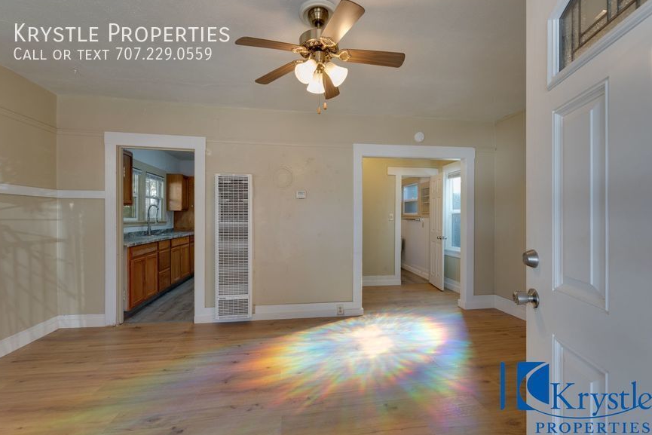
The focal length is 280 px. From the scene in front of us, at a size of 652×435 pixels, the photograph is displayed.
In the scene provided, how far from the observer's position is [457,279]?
4.62m

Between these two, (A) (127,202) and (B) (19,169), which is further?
(A) (127,202)

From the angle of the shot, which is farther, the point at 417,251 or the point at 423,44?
the point at 417,251

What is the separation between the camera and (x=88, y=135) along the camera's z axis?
124 inches

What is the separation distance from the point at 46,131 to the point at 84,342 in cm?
218

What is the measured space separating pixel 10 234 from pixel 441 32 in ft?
13.1

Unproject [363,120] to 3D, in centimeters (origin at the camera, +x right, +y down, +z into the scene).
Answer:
(48, -123, 360)

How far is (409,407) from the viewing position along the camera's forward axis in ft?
5.99

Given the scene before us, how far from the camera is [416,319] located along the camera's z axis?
135 inches

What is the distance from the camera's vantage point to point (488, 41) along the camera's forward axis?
209 cm

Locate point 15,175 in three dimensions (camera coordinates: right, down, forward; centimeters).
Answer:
(-283, -38, 262)

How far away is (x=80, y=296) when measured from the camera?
10.3 feet

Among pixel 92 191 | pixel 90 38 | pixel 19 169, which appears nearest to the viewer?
pixel 90 38

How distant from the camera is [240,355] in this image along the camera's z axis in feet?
8.29

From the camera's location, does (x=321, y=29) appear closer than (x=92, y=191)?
Yes

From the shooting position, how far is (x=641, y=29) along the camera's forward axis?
0.57 metres

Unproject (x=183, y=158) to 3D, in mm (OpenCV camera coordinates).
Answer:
(-3288, -1357, 6614)

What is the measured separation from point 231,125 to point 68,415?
286 centimetres

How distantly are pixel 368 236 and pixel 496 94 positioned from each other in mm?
2955

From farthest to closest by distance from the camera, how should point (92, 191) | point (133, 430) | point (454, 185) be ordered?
1. point (454, 185)
2. point (92, 191)
3. point (133, 430)

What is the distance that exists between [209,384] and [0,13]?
2849 millimetres

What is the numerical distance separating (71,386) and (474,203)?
4.46m

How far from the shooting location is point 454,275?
4714mm
